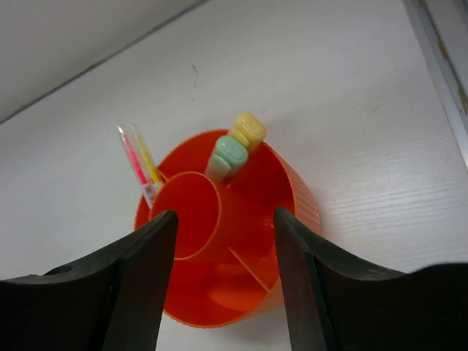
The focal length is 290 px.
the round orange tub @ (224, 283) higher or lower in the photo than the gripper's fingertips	lower
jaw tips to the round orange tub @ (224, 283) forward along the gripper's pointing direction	2 cm
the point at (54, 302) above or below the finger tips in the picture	below
